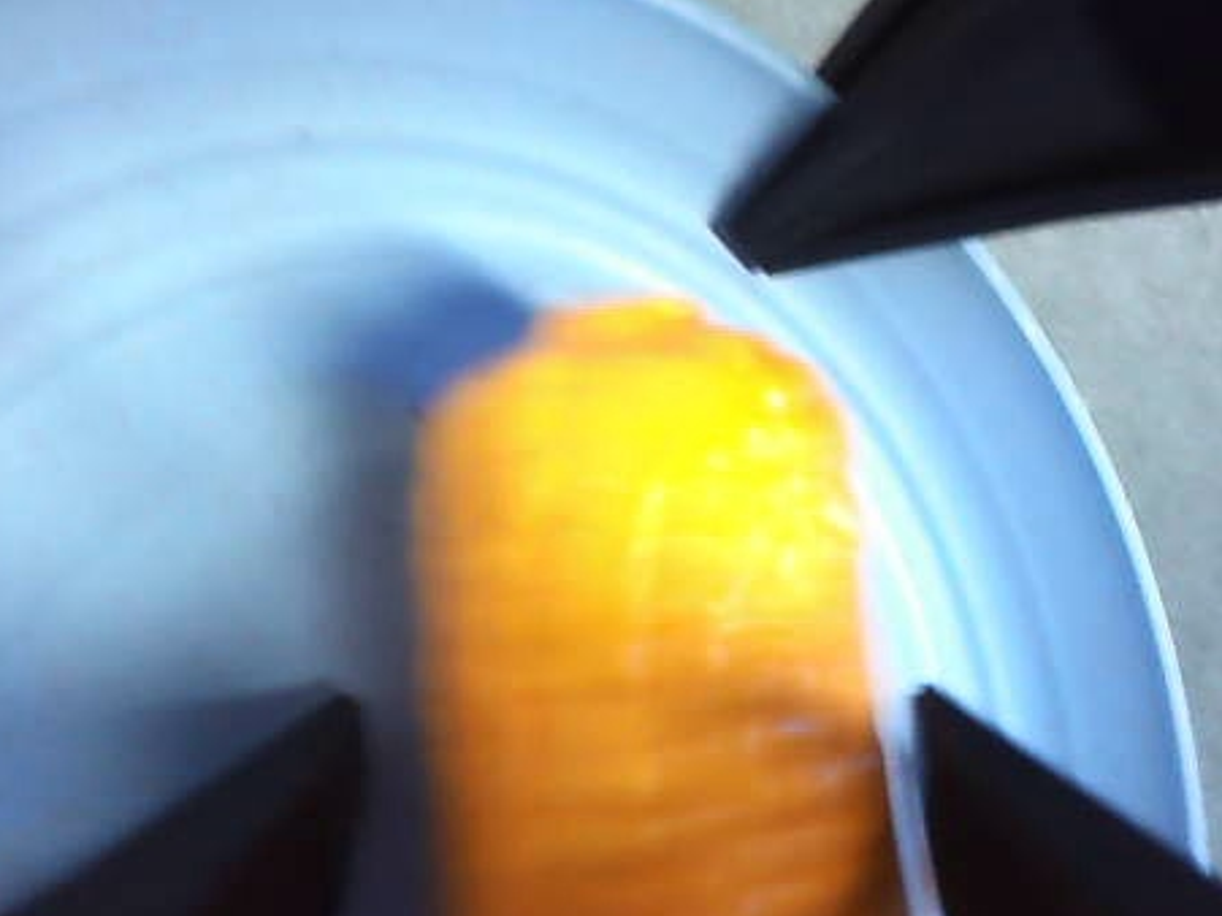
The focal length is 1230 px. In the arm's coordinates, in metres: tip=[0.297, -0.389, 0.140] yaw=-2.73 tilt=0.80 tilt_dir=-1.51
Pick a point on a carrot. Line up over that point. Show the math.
Carrot: pixel (670, 860)
Where the gripper would land: (651, 725)
Error right in the image ≈ -0.006 m
Error up in the image ≈ -0.013 m
Image right, in the arm's axes = (cos(yaw), sin(yaw)) = (cos(-2.73), sin(-2.73)) = (-0.916, -0.400)
Image up, in the arm's axes = (-sin(yaw), cos(yaw)) = (0.400, -0.916)
Move = error right · image right + error up · image up = -0.006 · (-0.916, -0.400) + (-0.013) · (0.400, -0.916) = (0.000, 0.014) m
Target = tip + move = (0.297, -0.389) + (0.000, 0.014) = (0.297, -0.375) m
Distance to move = √(0.000² + 0.014²) = 0.014 m
Lined up before moving (within 0.02 m)? 0.014 < 0.02, so yes
